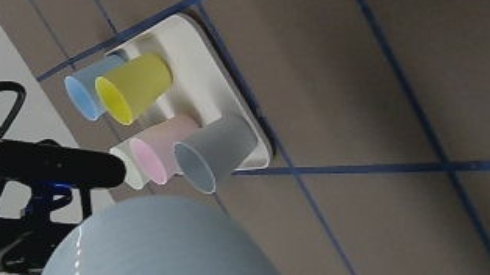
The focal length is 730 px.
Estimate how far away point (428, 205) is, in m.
0.711
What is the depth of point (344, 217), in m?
0.846
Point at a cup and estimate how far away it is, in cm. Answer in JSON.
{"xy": [128, 91], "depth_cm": 94.9}
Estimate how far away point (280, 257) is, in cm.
105.4
